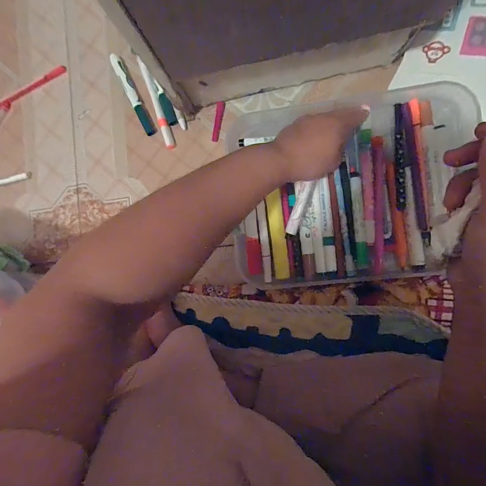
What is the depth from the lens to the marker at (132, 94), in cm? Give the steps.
Opposite edges: (112, 53), (153, 135)
True size parallel to the image plane ≈ 14.1 cm
Size in the image = sqrt((153 - 112)^2 + (135 - 53)^2) = 92 px
Focal length ≈ 300 px
Distance = focal length * true size / size in the image = 300 * 14.1 / 92 = 46.0 cm
